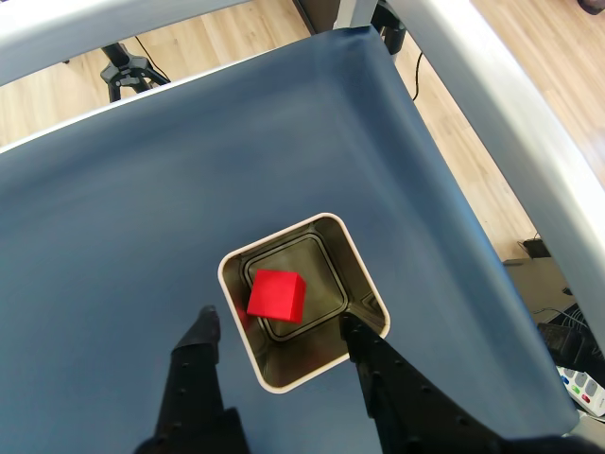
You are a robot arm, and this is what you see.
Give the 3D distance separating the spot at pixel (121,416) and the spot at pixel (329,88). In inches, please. ~15.5 inches
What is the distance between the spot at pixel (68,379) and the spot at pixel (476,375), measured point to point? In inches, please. ~15.7 inches
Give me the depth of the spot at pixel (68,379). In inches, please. ~8.6 inches
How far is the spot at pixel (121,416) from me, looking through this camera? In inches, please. ~8.6 inches
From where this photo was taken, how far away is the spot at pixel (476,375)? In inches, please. ~9.1 inches
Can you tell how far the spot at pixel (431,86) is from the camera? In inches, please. ~42.0 inches
